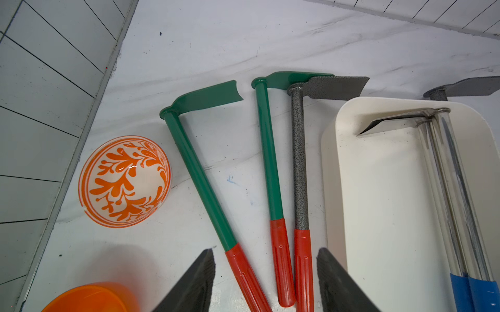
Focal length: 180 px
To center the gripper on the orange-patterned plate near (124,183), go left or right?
Should be left.
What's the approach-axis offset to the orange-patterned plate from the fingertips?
15.5 cm or so.
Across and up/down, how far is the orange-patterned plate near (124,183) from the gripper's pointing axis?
Go 20.1 cm left and 6.4 cm down.
